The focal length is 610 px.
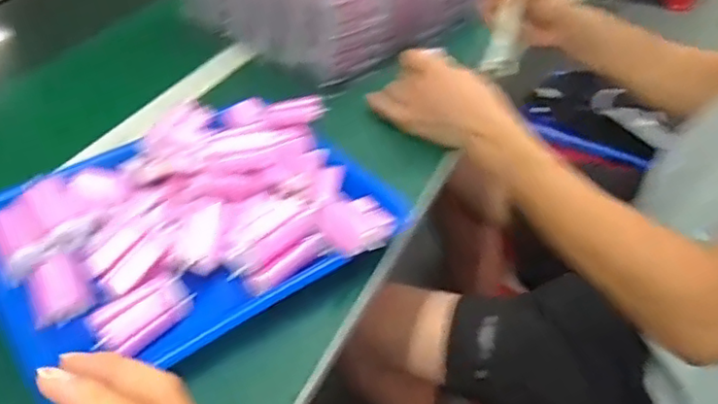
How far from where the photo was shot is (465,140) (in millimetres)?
639

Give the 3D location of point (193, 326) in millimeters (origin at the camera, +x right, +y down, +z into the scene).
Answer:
(-129, 97, 464)

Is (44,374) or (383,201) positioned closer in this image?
(44,374)

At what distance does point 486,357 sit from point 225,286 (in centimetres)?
36.6

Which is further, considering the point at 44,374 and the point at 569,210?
the point at 569,210

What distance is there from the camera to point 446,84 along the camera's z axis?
25.80 inches

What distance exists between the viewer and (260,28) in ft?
2.516

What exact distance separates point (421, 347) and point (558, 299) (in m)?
0.165

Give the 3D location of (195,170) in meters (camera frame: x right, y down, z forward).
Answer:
(-0.145, -0.028, 0.526)

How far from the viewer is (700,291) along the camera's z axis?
0.507 m

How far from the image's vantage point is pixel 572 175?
573mm

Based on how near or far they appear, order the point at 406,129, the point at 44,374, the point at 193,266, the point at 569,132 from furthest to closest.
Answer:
the point at 569,132
the point at 406,129
the point at 193,266
the point at 44,374

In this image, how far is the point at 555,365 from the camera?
70.9cm

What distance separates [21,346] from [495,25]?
0.645m

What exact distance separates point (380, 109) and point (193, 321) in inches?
13.88

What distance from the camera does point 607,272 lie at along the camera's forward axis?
1.817 ft

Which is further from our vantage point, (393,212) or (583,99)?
(583,99)

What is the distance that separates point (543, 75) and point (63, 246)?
3.298 feet

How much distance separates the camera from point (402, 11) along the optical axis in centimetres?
78.2

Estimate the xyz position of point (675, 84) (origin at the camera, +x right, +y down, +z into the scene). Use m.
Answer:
(0.372, -0.143, 0.795)

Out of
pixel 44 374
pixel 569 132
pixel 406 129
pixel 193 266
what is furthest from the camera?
pixel 569 132

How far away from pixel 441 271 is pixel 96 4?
1.230 metres

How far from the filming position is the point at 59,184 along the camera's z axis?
1.702 ft
